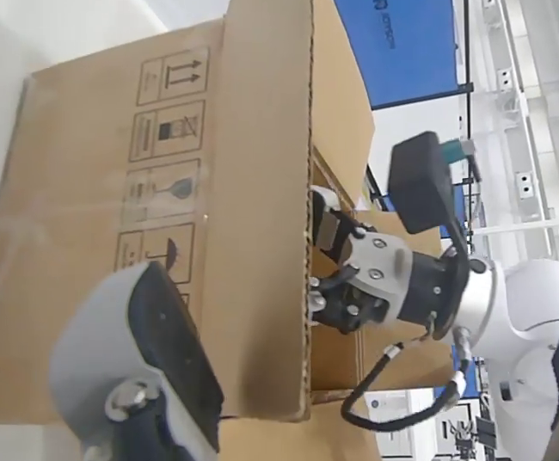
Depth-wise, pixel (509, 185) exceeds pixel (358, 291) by 5.69 metres.
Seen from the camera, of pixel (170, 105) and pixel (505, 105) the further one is pixel (505, 105).
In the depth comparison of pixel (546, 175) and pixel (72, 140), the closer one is pixel (72, 140).
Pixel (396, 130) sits 3.40 metres from the camera.
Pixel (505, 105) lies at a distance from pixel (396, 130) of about 3.87 metres.
